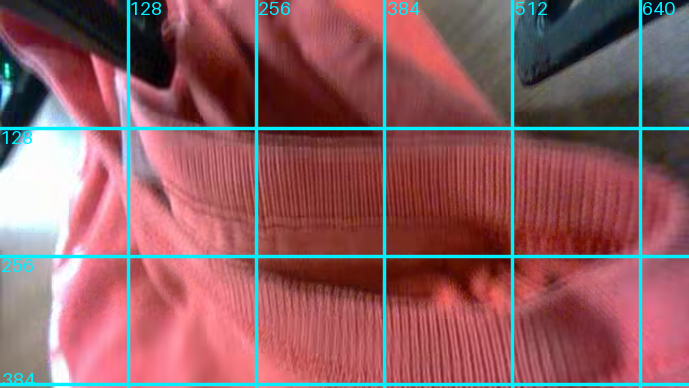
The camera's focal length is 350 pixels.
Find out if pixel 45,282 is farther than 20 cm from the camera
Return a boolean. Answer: true
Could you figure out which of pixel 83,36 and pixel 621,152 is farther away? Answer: Of pixel 83,36 and pixel 621,152, the camera is farther from pixel 621,152.
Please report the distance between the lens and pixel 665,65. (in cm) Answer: The range from the camera to pixel 665,65 is 9.0 cm.
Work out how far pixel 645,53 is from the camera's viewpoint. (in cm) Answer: In camera coordinates, pixel 645,53 has a depth of 9.3 cm.
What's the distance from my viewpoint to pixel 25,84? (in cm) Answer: The estimated depth of pixel 25,84 from the camera is 40.3 cm.
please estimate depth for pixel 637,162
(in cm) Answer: From the lens, pixel 637,162 is about 9.1 cm away.
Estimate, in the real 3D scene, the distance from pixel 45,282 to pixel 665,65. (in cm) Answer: The actual distance between pixel 45,282 and pixel 665,65 is close to 45.5 cm.
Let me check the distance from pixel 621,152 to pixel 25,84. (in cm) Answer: The distance separating pixel 621,152 and pixel 25,84 is roughly 55.5 cm.
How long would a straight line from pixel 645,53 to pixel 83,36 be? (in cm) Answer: From pixel 645,53 to pixel 83,36 it is 13.3 cm.
